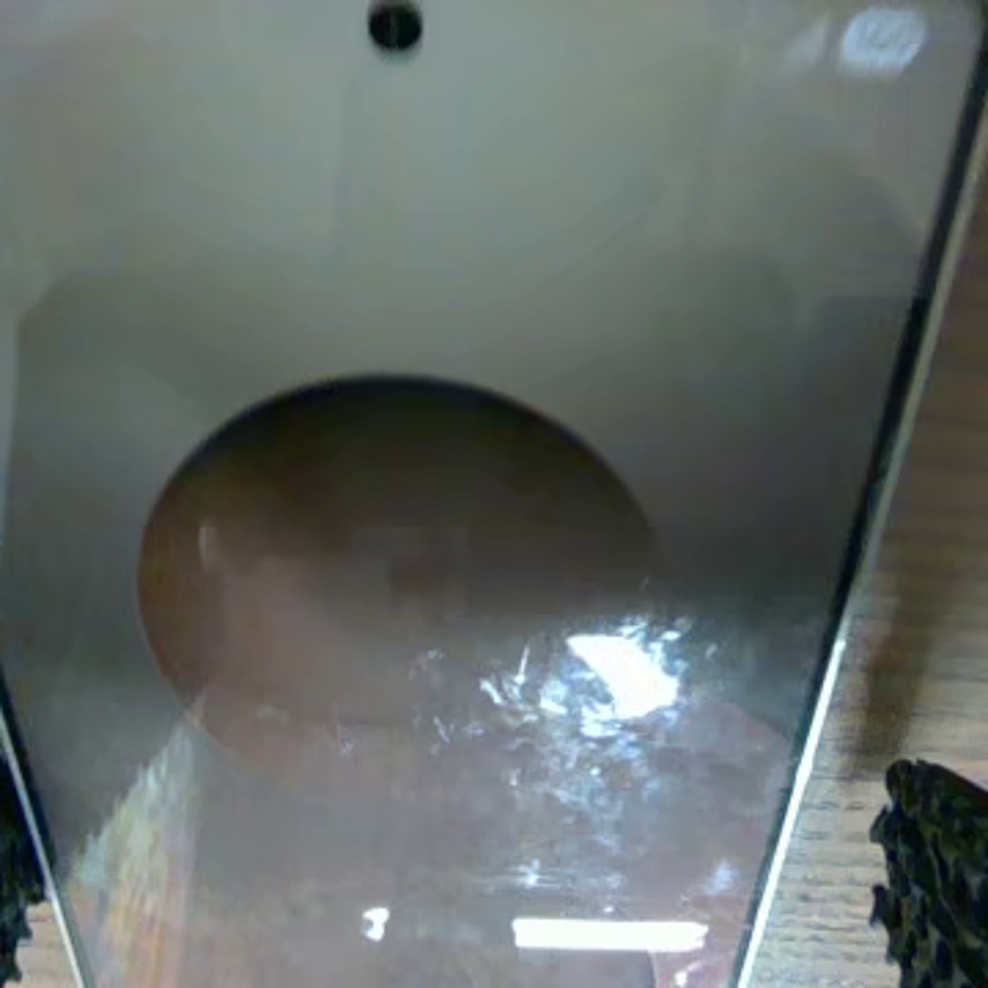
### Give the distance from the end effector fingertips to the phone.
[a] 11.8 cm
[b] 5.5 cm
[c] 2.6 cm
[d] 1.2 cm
b

